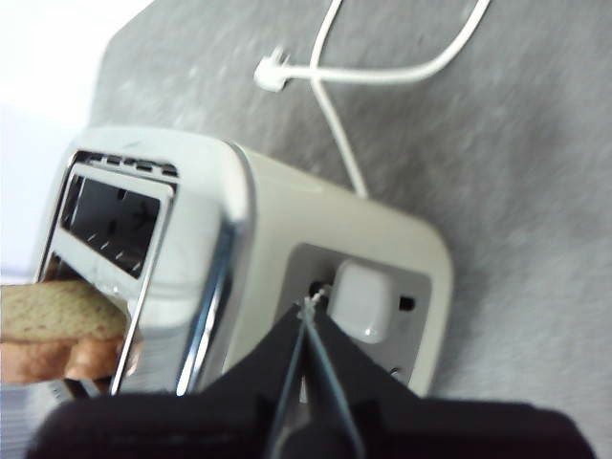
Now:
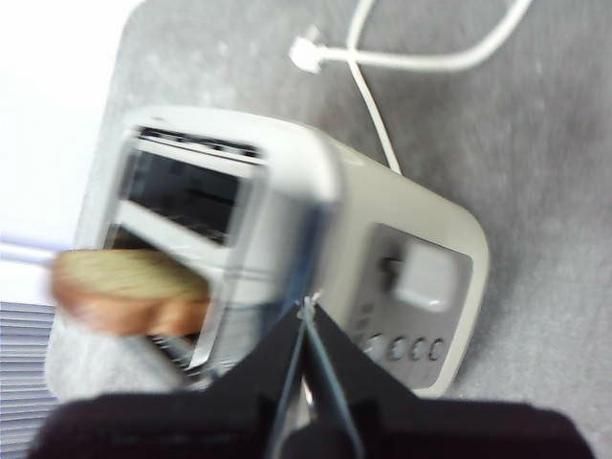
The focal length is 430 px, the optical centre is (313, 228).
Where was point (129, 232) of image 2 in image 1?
[63, 263]
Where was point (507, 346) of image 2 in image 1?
[477, 373]
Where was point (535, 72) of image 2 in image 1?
[493, 79]
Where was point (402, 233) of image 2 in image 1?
[334, 253]
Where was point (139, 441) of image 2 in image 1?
on the gripper
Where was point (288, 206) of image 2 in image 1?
[201, 226]
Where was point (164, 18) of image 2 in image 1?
[140, 46]
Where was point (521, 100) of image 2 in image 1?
[481, 108]
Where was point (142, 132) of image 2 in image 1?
[81, 156]
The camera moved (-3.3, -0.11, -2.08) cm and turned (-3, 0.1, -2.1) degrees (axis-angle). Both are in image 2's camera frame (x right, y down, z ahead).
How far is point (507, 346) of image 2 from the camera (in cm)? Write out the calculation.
In image 1: (477, 373)
Lens distortion: small
Corrected for the turn = (477, 373) rotated by (3, -0.1, 2.1) degrees = (469, 354)
Parallax in x = 469 - 507 = -38 px
Pixels from centre = 469 - 313 = 156 px
Depth = (focal length × move right - pixels from centre × move ahead) / parallax = (430 × (-3.3) - 156 × (-2.08)) / (-38) = (-1419 - (-324.48)) / (-38) = -1094.52 / (-38) = 28.8 cm
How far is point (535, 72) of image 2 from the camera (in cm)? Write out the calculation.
In image 1: (493, 79)
Lens distortion: small
Corrected for the turn = (493, 79) rotated by (3, -0.1, 2.1) degrees = (501, 60)
Parallax in x = 501 - 535 = -34 px
Pixels from centre = 501 - 313 = 188 px
Depth = (focal length × move right - pixels from centre × move ahead) / parallax = (430 × (-3.3) - 188 × (-2.08)) / (-34) = (-1419 - (-391.04)) / (-34) = -1027.96 / (-34) = 30.2 cm
